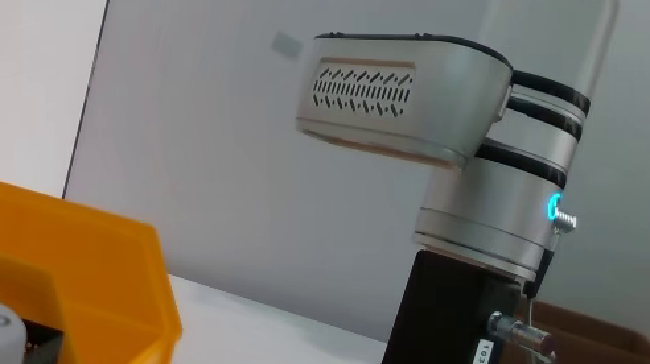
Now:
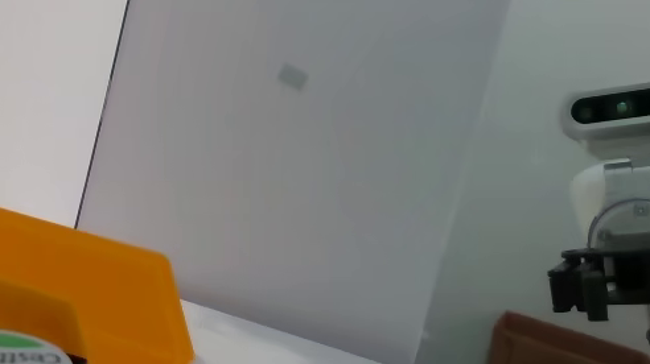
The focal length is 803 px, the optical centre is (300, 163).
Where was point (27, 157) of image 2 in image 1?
[10, 126]
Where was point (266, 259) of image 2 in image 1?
[259, 233]
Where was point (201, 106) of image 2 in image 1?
[192, 75]
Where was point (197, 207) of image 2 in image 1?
[188, 180]
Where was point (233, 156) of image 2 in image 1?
[225, 127]
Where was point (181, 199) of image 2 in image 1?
[172, 172]
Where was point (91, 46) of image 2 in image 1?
[78, 12]
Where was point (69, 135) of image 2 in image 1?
[55, 104]
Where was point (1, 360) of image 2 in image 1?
out of view
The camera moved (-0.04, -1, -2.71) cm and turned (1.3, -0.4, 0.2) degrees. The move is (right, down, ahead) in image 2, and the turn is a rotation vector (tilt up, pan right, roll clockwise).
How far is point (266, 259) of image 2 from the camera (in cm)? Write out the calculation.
Match in image 1: (259, 233)
Lens distortion: small
Without the rotation = (259, 233) rotated by (-1.3, 0.4, -0.2) degrees = (265, 252)
Disparity in y = 252 - 259 = -7 px, too small to triangulate
Depth: about 88.4 cm
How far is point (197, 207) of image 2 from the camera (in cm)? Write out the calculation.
Match in image 1: (188, 180)
Lens distortion: small
Without the rotation = (188, 180) rotated by (-1.3, 0.4, -0.2) degrees = (194, 199)
Disparity in y = 199 - 207 = -8 px, too small to triangulate
Depth: about 88.9 cm
